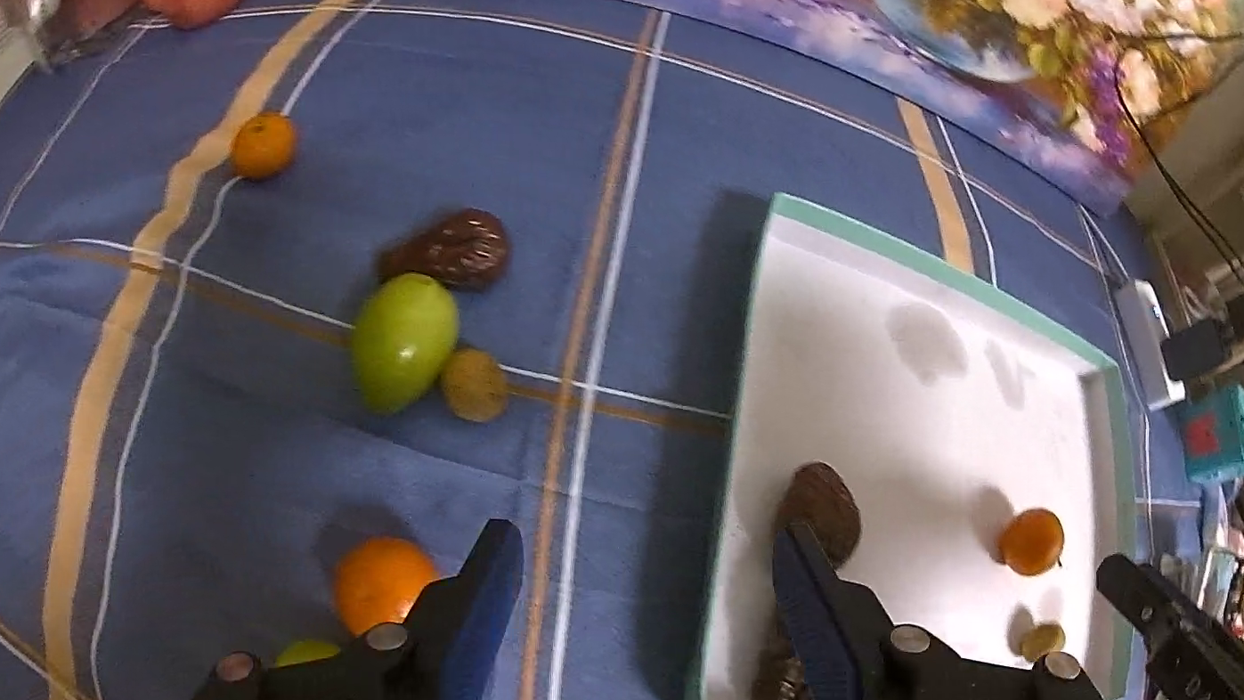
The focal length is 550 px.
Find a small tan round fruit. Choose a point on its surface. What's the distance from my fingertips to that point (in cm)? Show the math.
Where the fingertips would meet: at (640, 527), depth ≈ 13.1 cm
Small tan round fruit: at (475, 384), depth ≈ 18.4 cm
Ahead = object depth − fingertip depth = 18.4 − 13.1 = 5.3 cm
Right of the fingertips ≈ -5.7 cm
Down from the fingertips ≈ -3.5 cm
Straight-line distance = √(ahead² + right² + down²) = √(5.3² + (-5.7)² + (-3.5)²) = 8.5 cm
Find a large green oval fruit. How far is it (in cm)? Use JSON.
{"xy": [404, 339], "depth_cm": 17.2}
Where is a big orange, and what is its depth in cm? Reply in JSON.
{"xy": [385, 584], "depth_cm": 14.5}
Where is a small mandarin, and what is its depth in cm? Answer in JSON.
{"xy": [264, 145], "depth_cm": 19.3}
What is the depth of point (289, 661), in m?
0.13
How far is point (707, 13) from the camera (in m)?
0.32
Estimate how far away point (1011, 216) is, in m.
0.33
